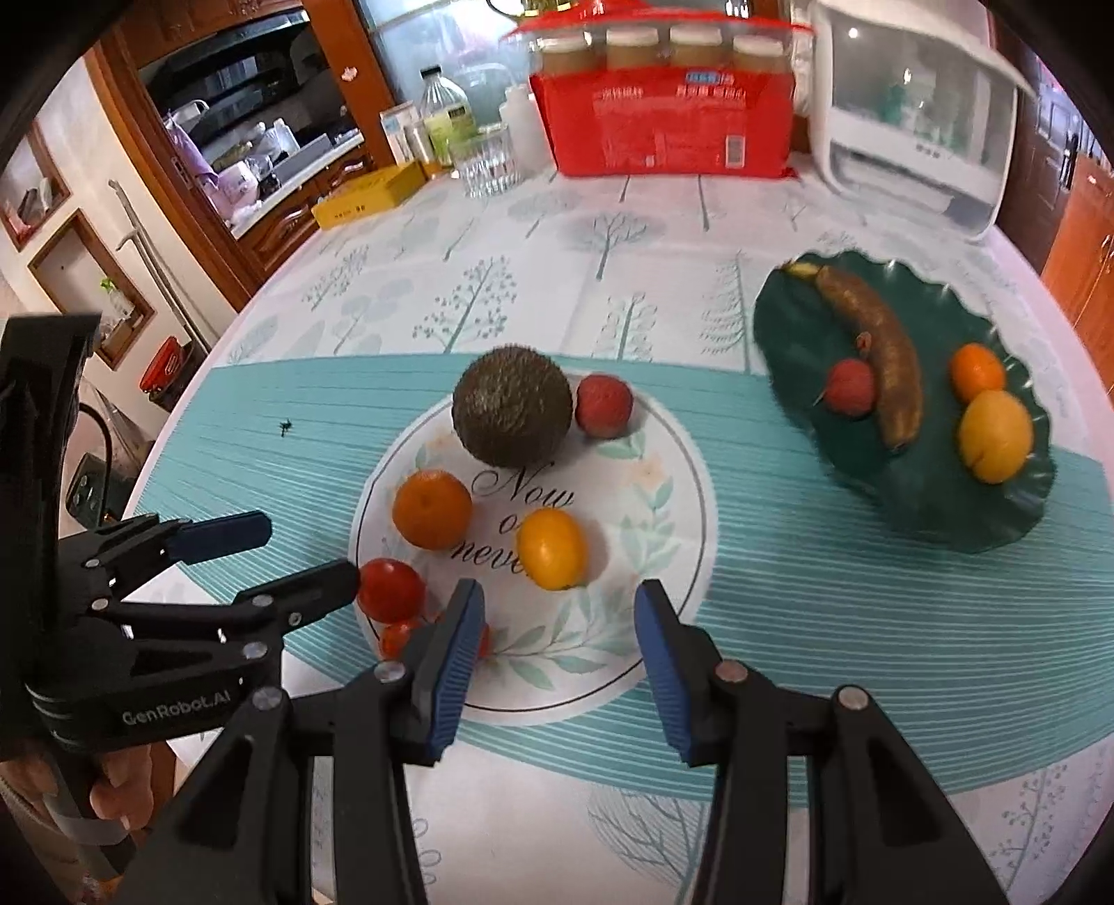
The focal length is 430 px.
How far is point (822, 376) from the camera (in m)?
0.21
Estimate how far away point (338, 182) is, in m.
1.24
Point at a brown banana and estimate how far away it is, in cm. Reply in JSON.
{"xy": [878, 356], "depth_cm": 18.0}
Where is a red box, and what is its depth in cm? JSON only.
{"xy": [669, 133], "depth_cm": 33.8}
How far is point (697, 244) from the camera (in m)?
0.31
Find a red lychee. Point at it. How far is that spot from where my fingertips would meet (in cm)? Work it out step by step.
Where the fingertips would meet: pixel (562, 596), depth: about 12.9 cm
Red lychee: pixel (604, 406), depth: about 20.8 cm
Ahead = object depth - fingertip depth = 20.8 - 12.9 = 7.9 cm
Right of the fingertips: about 2.2 cm
Down from the fingertips: about -7.3 cm
Straight-line distance = sqrt(ahead^2 + right^2 + down^2) = sqrt(7.9^2 + 2.2^2 + (-7.3)^2) = 11.0 cm
